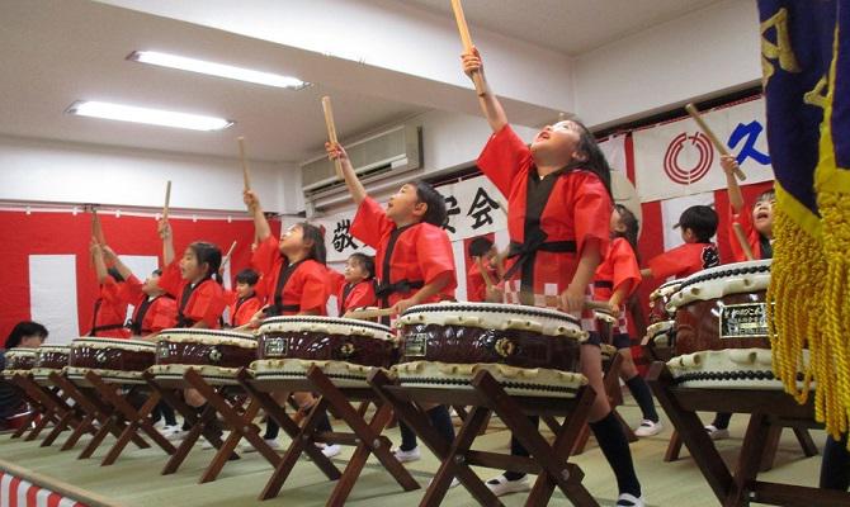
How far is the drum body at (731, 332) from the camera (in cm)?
123.0
